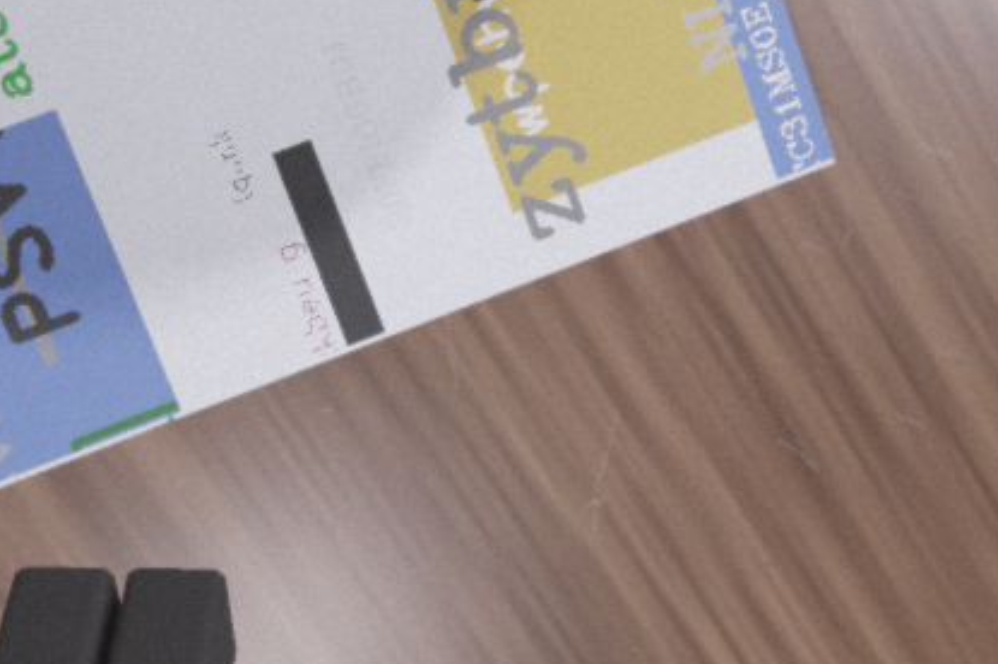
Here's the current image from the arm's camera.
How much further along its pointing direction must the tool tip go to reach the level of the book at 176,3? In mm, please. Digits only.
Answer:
112
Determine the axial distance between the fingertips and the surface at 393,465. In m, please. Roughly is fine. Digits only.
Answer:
0.08
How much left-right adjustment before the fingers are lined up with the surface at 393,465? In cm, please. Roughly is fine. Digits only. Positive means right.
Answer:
2
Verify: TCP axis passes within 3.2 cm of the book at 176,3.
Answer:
yes
